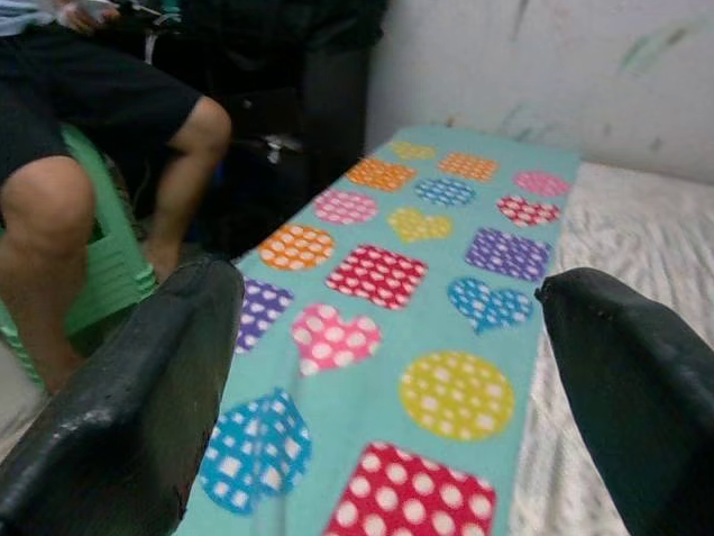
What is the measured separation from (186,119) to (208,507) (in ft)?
2.705

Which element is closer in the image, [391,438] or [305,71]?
[391,438]

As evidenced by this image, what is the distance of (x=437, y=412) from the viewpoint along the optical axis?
53.1cm

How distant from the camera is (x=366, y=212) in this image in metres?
0.914

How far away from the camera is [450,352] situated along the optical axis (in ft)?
2.019

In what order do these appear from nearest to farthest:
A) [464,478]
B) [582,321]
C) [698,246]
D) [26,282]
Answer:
[582,321]
[464,478]
[26,282]
[698,246]

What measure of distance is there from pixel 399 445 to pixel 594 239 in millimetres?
623

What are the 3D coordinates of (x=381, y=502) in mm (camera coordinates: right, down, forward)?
(23, 226, 439)

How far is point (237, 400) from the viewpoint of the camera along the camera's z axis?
0.532m

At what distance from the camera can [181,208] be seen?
110.4 centimetres

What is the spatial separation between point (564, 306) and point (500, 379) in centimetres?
52.3

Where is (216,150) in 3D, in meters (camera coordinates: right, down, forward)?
(-0.327, -0.274, 1.053)

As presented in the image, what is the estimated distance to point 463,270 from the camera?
0.774m

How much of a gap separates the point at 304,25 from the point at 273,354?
75.4 centimetres

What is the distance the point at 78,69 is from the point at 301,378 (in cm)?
78.9

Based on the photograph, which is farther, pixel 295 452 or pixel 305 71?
pixel 305 71

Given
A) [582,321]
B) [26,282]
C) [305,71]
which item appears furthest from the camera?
[305,71]

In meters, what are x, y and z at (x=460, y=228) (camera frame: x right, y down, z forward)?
(0.202, -0.076, 0.886)

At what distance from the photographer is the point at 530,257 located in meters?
0.818

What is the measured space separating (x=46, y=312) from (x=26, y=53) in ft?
1.590

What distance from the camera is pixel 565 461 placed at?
1.601ft

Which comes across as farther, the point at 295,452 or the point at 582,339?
the point at 295,452

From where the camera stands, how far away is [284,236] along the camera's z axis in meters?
0.832
